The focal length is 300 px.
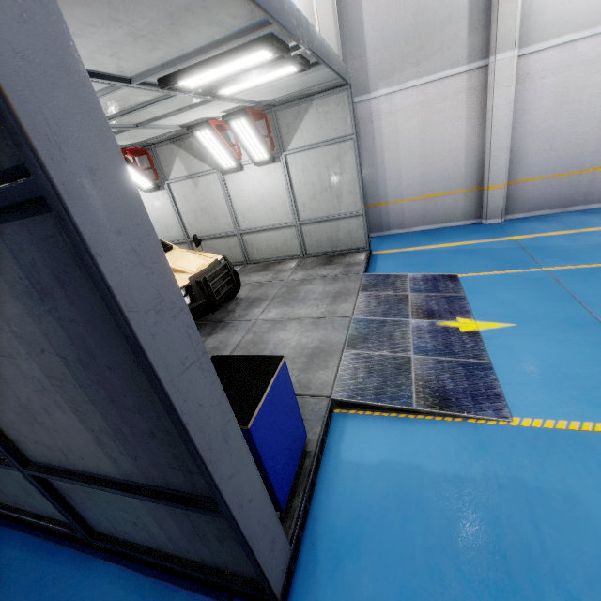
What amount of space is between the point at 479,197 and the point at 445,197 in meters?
0.92

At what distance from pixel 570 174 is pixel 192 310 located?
10260 mm

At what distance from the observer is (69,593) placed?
2723 mm

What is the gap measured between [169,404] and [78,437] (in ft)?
3.63

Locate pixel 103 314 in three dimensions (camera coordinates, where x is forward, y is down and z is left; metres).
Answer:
(1.27, 0.06, 0.83)

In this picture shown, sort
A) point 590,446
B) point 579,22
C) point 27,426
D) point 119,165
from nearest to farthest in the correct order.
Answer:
point 119,165 < point 27,426 < point 590,446 < point 579,22

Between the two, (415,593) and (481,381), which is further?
(481,381)

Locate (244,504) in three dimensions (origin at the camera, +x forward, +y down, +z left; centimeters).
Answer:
(187, 127, 35)

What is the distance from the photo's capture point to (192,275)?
5.58m

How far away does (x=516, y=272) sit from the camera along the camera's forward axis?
6.09 meters

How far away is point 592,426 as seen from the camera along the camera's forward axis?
3039mm

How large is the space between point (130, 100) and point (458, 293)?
636cm

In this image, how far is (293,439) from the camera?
9.51 ft

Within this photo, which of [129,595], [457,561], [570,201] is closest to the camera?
[457,561]

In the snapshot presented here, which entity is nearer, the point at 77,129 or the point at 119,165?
the point at 77,129

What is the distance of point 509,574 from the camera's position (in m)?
2.22

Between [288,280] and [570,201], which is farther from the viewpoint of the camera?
[570,201]

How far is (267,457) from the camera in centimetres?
238

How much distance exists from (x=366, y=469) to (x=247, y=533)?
166 centimetres

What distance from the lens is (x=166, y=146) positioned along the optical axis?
8.89 metres

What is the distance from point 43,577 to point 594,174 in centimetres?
1292

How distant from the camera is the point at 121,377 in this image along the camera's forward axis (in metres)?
1.46

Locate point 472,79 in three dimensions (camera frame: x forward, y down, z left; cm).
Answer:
(774, -569, -444)
